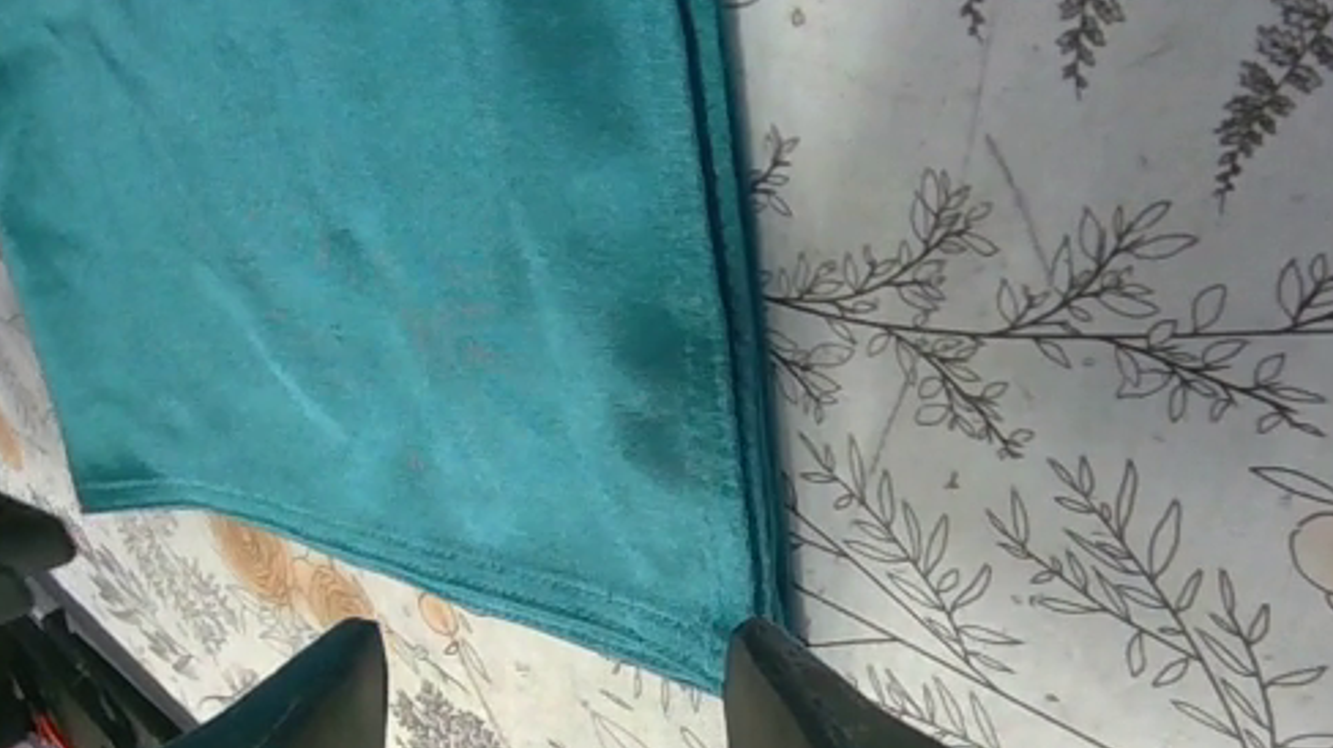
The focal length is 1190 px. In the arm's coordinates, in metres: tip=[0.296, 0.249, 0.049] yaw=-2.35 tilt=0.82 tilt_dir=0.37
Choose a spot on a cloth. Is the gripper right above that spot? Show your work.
Cloth: pixel (329, 58)
Spot straight below the gripper: (728, 527)
Gap right in the picture ≈ -0.093 m
Gap up in the picture ≈ 0.051 m
Picture right, in the arm's axes = (cos(yaw), sin(yaw)) = (cos(-2.35), sin(-2.35)) = (-0.703, -0.711)
Picture up, in the arm's axes = (-sin(yaw), cos(yaw)) = (0.711, -0.703)
Move = gap right · picture right + gap up · picture up = -0.093 · (-0.703, -0.711) + 0.051 · (0.711, -0.703) = (0.102, 0.030) m
Target = tip + move = (0.296, 0.249) + (0.102, 0.030) = (0.398, 0.279) m
Length of the move = √(0.102² + 0.030²) = 0.106 m
Lined up (within 0.02 m)? 0.106 ≥ 0.02, so no
